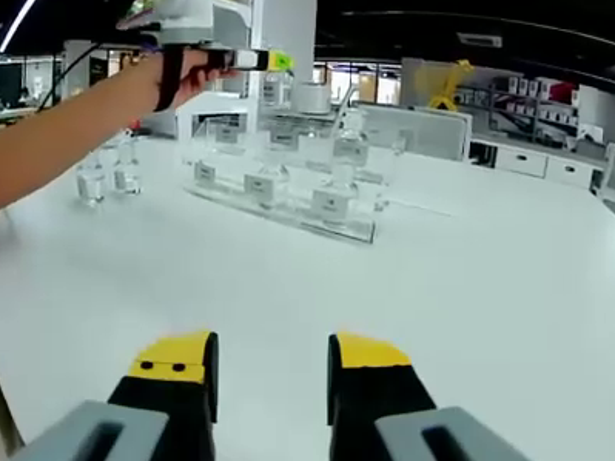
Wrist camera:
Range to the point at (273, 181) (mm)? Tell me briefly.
I'd say 440 millimeters.
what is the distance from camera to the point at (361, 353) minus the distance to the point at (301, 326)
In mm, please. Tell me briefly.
Around -148 millimeters, I think.
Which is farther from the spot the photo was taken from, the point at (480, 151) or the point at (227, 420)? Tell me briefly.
The point at (480, 151), it's more distant.
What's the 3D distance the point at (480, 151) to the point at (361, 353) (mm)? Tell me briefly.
They're about 2572 millimeters apart.
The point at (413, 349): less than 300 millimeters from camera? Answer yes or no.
yes
